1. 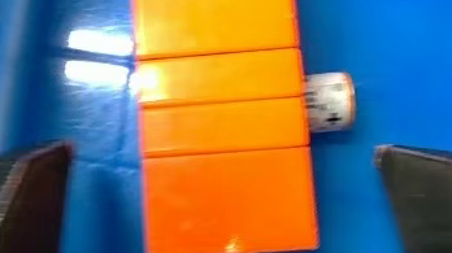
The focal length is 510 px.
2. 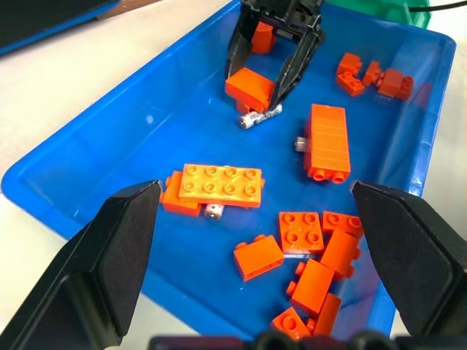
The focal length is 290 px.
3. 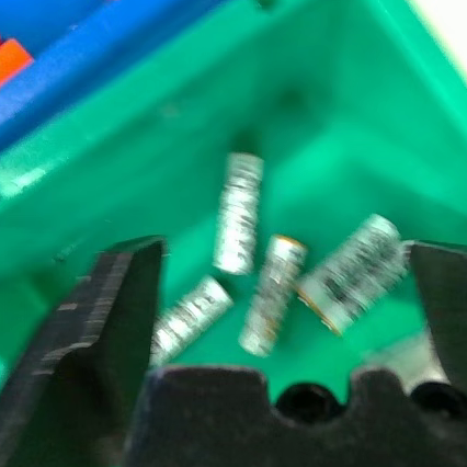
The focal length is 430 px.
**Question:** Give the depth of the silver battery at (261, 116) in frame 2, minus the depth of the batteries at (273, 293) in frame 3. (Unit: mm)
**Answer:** 104mm

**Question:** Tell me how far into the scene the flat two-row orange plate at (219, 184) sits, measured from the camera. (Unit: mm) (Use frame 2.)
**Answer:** 213mm

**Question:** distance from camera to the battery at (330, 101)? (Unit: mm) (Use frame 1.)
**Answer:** 106mm

